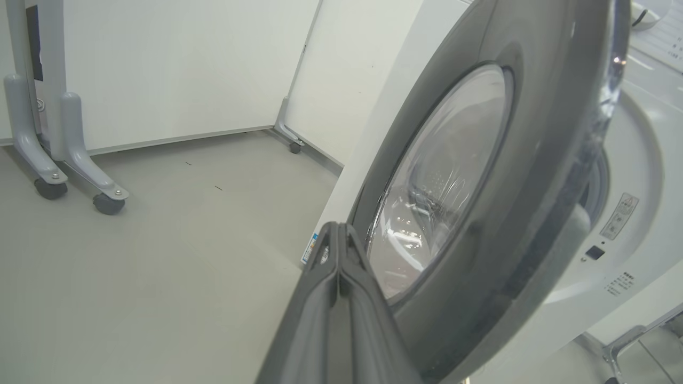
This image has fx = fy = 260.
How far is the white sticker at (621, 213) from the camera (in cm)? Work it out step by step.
Physical size ≈ 7.5 cm
Endpoints: (607, 238), (632, 195)
Size in pixels = √((632 - 607)² + (238 - 195)²) = 50 px
Distance = focal length × physical size / size in pixels = 260 × 7.5 / 50 = 39.0 cm
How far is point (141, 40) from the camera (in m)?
0.64
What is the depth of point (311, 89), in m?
1.17
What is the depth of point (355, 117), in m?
1.12
